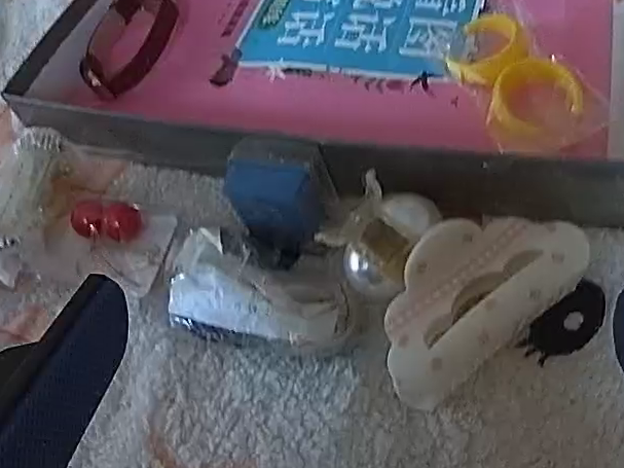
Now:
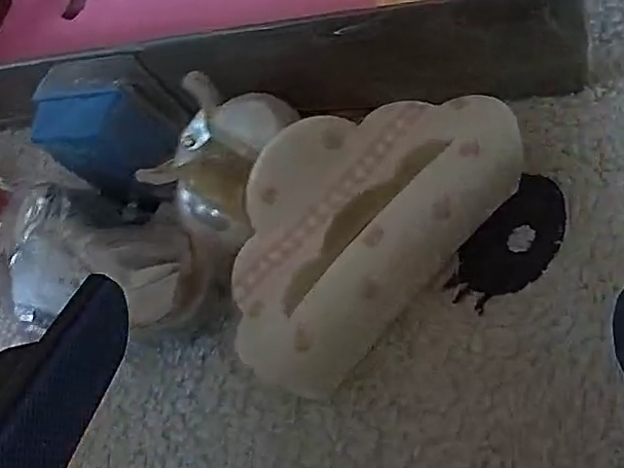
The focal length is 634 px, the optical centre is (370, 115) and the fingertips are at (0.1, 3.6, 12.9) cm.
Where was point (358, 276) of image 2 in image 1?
[479, 328]
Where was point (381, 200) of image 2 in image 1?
[494, 281]
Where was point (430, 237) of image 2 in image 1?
[522, 310]
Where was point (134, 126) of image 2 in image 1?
[312, 199]
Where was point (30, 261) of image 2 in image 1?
[198, 284]
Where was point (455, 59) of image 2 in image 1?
[549, 193]
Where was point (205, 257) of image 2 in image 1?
[351, 301]
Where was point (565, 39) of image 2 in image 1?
out of view
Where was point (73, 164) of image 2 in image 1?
[251, 215]
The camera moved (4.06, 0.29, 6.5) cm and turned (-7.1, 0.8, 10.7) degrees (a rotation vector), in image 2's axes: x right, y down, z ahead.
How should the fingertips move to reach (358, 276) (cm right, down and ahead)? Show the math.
Match in image 1: (479, 328)
Lens distortion: too large to triangulate
Estimated depth ≈ 11.8 cm
Right of the camera = (x - centre x) × depth / focal length = (358 - 370) × 11.8 / 634 = -0.2 cm
Down from the camera = (y - centre y) × depth / focal length = (276 - 115) × 11.8 / 634 = 3.0 cm
Offset = (right, down, depth) - fingertips = (-0.2, 3.0, 11.8) - (0.1, 3.6, 12.9) = (-0.3, -0.6, -1.1) cm
If I closed now, would that point be between the fingertips? yes
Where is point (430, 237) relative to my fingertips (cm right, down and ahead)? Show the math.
Match in image 1: (522, 310)
Lens distortion: too large to triangulate
Estimated depth ≈ 12.4 cm
Right of the camera = (x - centre x) × depth / focal length = (430 - 370) × 12.4 / 634 = 1.2 cm
Down from the camera = (y - centre y) × depth / focal length = (237 - 115) × 12.4 / 634 = 2.4 cm
Offset = (right, down, depth) - fingertips = (1.2, 2.4, 12.4) - (0.1, 3.6, 12.9) = (1.1, -1.2, -0.5) cm
If I closed now, would that point be between the fingertips? maybe
